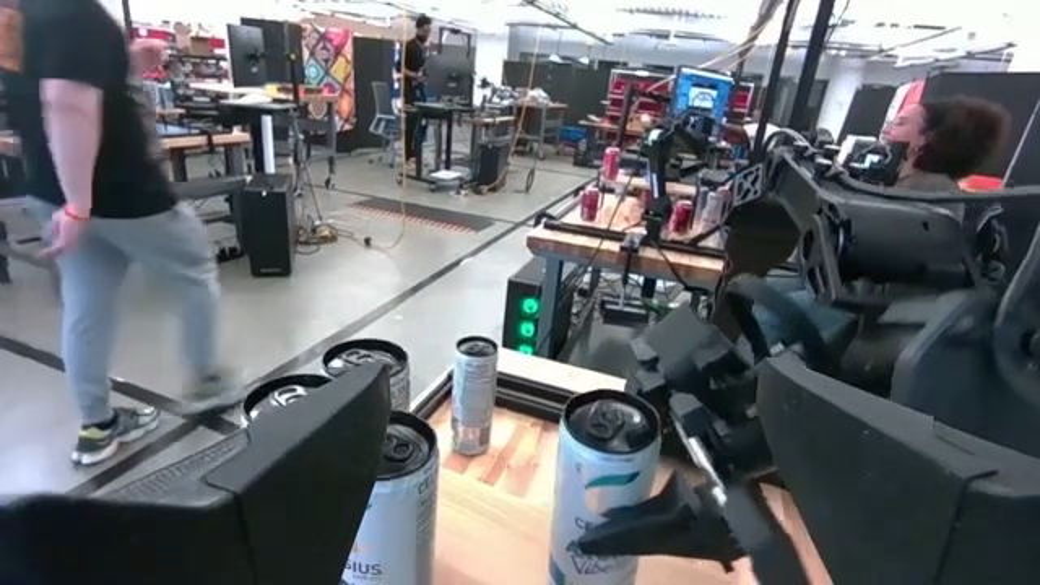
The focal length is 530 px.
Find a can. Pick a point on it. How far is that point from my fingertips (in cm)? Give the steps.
Where the fingertips would meet: pixel (572, 388), depth ≈ 11.0 cm
Can: pixel (600, 472), depth ≈ 29.2 cm
Ahead = object depth − fingertip depth = 29.2 − 11.0 = 18.2 cm
Right of the fingertips ≈ 3.3 cm
Down from the fingertips ≈ 7.8 cm
Distance = √(ahead² + right² + down²) = √(18.2² + 3.3² + 7.8²) = 20.1 cm
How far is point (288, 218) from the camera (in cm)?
345.9
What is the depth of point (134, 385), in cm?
222.2
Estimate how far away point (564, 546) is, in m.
0.326
